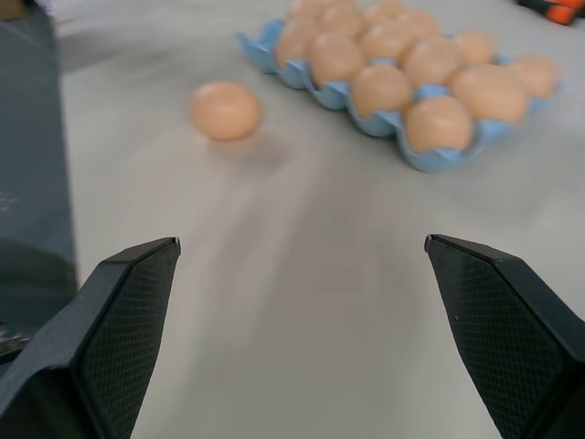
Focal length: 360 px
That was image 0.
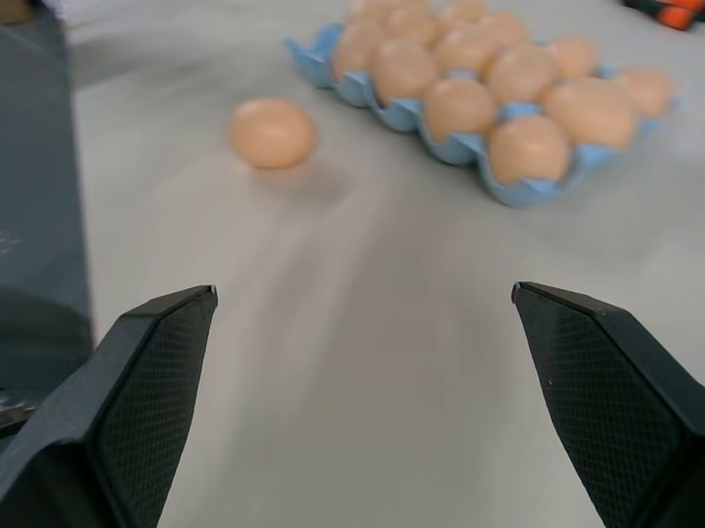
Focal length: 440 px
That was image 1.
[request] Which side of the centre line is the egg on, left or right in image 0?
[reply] right
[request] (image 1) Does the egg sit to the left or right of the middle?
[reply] right
